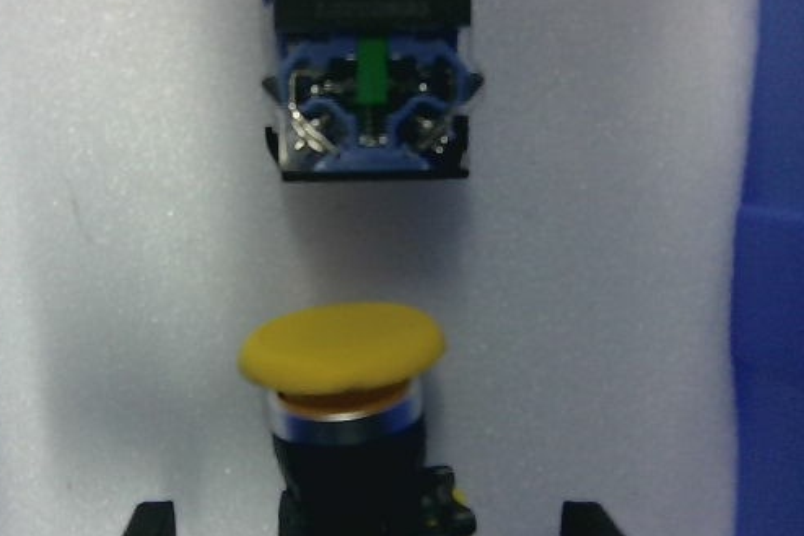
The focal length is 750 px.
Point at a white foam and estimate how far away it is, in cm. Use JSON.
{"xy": [116, 228], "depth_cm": 16.1}
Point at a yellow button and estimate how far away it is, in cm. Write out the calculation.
Location: (326, 351)
Edges: (239, 362), (442, 334)
Size in pixels = √((442 - 239)² + (362 - 334)²) = 205 px
Actual size ≈ 4.2 cm
Distance = focal length · actual size / size in pixels = 750 · 4.2 / 205 = 15.4 cm
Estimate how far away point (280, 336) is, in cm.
15.3
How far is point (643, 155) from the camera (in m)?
0.16
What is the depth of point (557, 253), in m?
0.17
